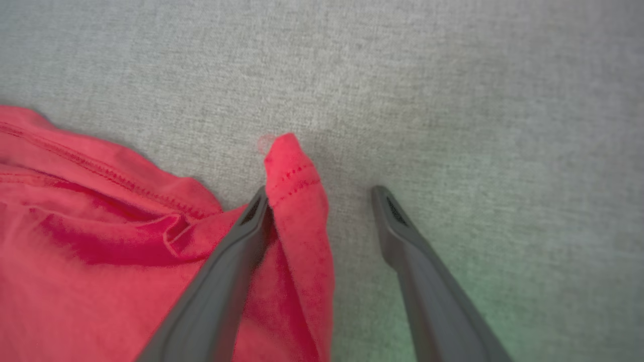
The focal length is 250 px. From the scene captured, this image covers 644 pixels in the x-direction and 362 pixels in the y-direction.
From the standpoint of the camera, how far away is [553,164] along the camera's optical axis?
0.314 ft

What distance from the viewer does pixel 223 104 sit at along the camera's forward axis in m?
0.123

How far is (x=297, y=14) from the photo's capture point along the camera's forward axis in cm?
11.7

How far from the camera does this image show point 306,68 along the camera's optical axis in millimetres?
116

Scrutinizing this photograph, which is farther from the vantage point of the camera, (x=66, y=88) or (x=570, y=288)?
(x=66, y=88)

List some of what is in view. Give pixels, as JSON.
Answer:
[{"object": "garment", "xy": [100, 241]}]

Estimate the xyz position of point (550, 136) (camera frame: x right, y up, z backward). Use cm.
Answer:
(9.3, 1.7, -9.6)

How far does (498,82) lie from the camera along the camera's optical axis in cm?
10.1

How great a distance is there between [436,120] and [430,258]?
2.41 inches

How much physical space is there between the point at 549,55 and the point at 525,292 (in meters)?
0.099

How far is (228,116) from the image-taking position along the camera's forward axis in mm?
123

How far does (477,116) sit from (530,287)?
0.074m

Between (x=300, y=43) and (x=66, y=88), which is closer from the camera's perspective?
(x=300, y=43)

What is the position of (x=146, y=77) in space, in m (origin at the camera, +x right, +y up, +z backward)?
(-0.095, 0.056, -0.131)

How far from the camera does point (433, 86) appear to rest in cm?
10.6

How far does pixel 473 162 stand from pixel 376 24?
7.5 centimetres

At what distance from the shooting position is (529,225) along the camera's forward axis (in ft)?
0.319
